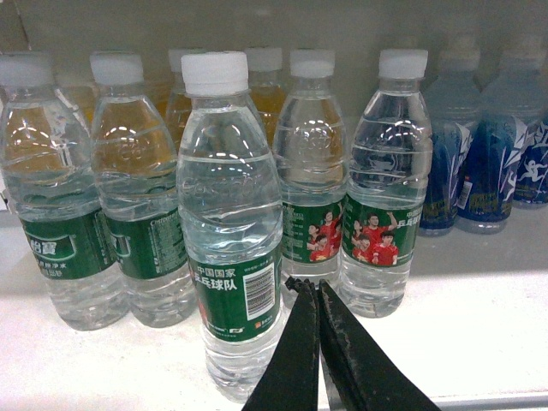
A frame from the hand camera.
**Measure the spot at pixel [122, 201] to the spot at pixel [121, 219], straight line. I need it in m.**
Around 0.014 metres.

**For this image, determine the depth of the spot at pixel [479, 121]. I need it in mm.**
Around 389 millimetres.

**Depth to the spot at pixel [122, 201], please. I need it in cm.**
Around 24.4 centimetres.

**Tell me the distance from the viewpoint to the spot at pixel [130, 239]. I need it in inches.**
Around 10.1 inches.

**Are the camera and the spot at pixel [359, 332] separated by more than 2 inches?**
Yep.

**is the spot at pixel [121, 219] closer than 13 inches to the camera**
Yep.

